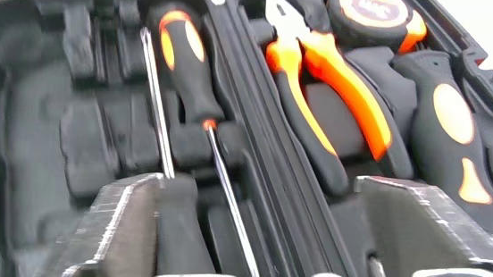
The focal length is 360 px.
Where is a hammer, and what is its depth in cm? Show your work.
Pixel: (456, 132)
Edge pixels: (415, 163), (480, 141)
Span in the image = sqrt((480 - 415)^2 + (163 - 141)^2) = 69 px
True span ≈ 3.5 cm
Distance = focal length * true span / span in the image = 360 * 3.5 / 69 = 18.3 cm
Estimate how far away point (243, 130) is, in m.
0.173
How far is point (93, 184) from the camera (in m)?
0.154
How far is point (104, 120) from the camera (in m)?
0.171
